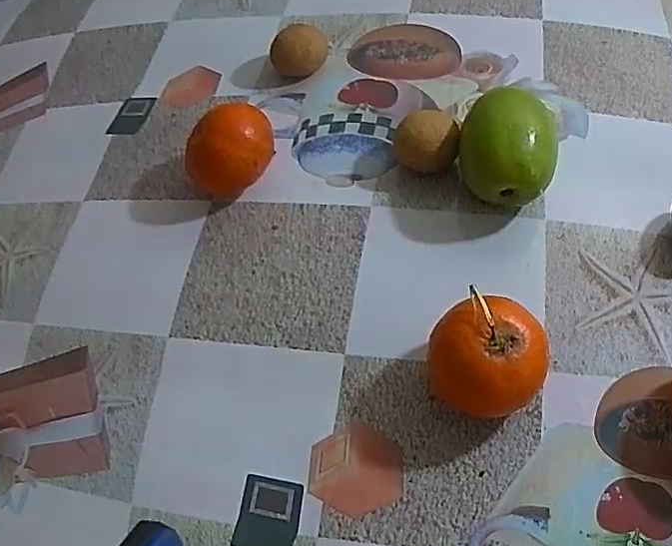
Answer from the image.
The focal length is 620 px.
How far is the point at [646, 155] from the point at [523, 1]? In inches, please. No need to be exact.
about 4 in
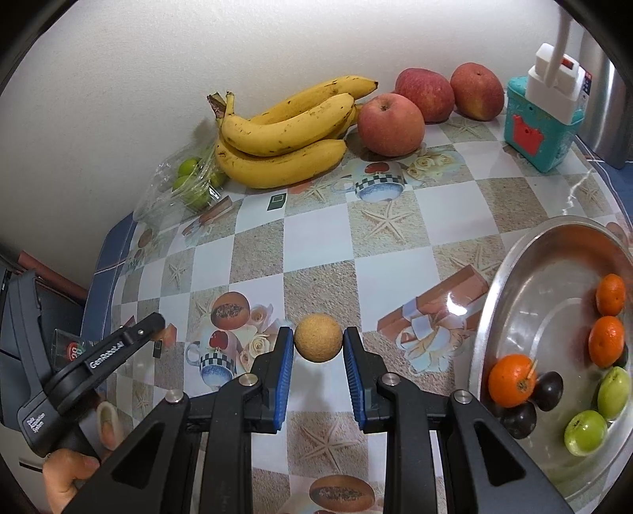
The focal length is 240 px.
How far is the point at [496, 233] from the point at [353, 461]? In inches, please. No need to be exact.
about 9 in
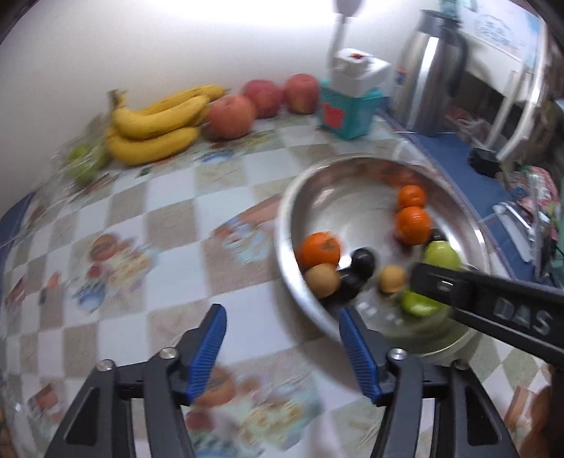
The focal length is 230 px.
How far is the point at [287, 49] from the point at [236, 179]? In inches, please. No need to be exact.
about 12 in
